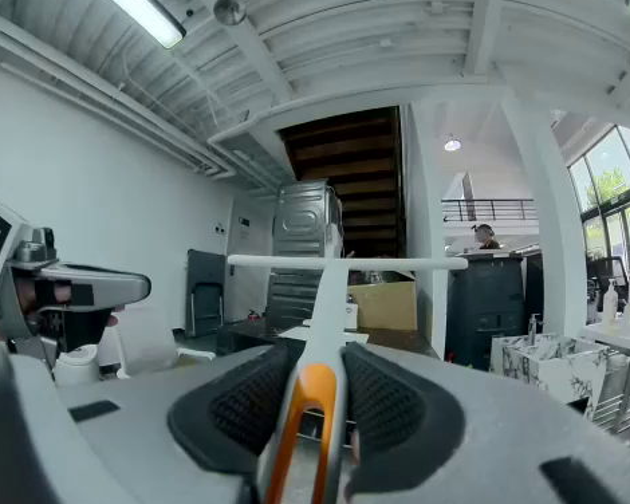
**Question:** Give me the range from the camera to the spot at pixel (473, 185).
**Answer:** It's 538.4 centimeters away.

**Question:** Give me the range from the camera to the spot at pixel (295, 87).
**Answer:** It's 160.4 centimeters away.

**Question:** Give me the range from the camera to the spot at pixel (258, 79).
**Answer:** It's 152.2 centimeters away.

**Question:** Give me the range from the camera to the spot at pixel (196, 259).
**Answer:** It's 237.8 centimeters away.

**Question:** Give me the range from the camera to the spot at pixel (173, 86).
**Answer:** It's 143.7 centimeters away.

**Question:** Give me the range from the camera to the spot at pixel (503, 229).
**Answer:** It's 458.8 centimeters away.

